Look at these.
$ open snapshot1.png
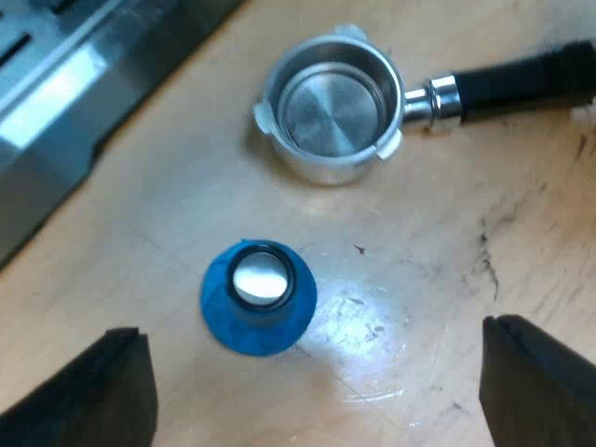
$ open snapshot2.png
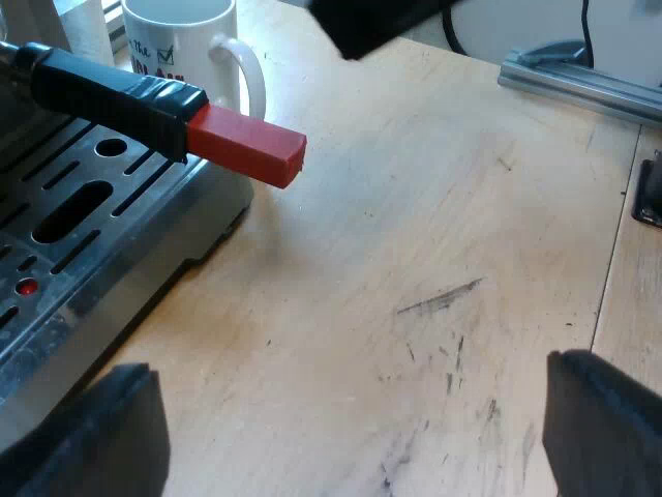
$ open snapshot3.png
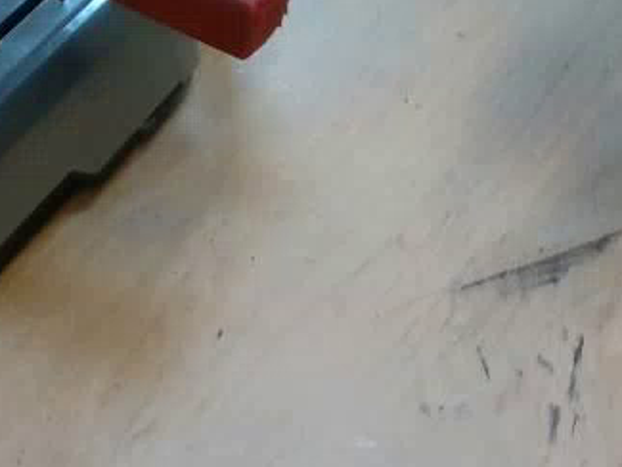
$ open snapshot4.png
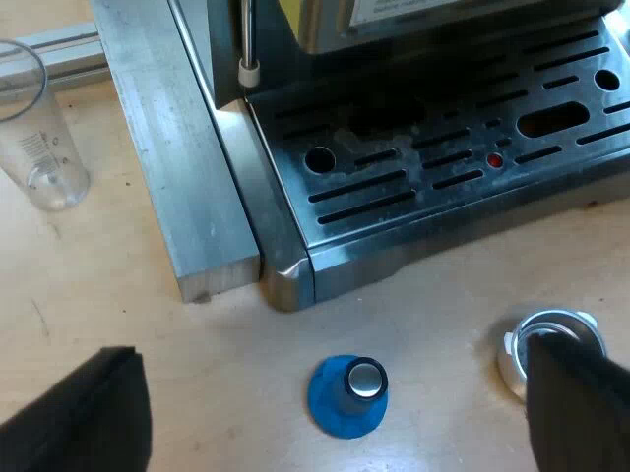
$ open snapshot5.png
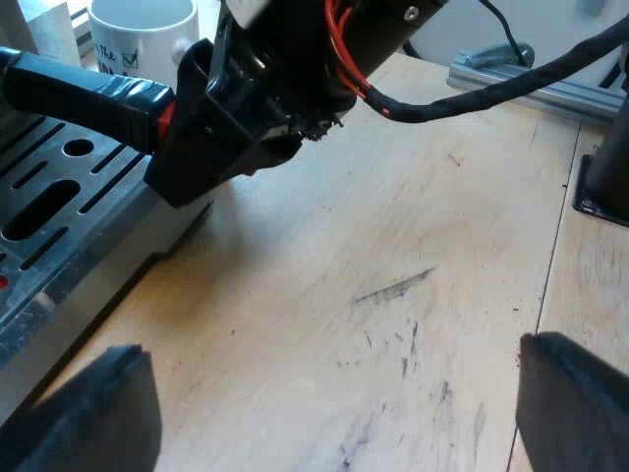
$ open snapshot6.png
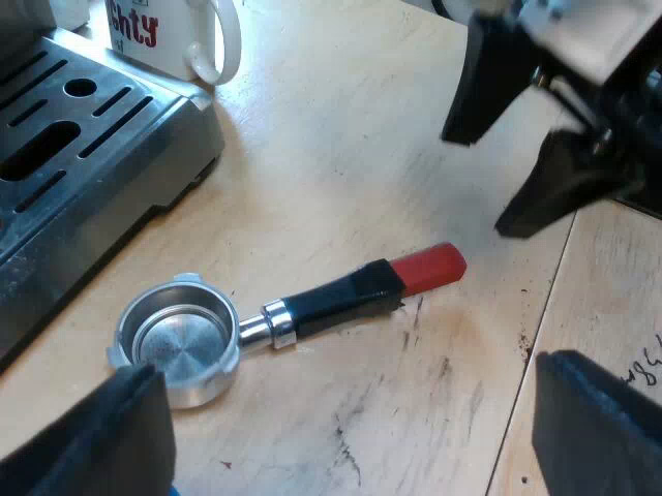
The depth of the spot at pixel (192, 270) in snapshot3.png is 38.3cm.
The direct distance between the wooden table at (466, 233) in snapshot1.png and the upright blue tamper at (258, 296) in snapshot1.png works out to 12.7cm.
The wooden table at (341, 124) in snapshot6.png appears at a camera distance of 49.3cm.
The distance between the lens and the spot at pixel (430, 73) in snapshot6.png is 55.6cm.
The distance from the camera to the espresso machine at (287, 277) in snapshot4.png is 35.1cm.
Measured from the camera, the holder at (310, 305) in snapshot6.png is 34.8cm away.
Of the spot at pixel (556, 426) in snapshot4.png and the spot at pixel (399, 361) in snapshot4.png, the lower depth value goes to the spot at pixel (556, 426) in snapshot4.png.
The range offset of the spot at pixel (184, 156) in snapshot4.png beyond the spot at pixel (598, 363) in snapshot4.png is 27.1cm.
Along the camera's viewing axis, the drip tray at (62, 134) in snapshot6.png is 36.5cm out.
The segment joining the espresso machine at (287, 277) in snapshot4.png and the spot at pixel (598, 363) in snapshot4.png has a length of 26.0cm.
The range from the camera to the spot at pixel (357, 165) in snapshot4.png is 37.7cm.
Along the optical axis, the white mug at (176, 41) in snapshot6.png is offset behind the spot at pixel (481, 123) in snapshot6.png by 10.6cm.
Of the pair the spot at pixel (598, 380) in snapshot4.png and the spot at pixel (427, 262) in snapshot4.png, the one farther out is the spot at pixel (427, 262) in snapshot4.png.
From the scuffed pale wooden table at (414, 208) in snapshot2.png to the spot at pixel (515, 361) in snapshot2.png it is 14.1cm.
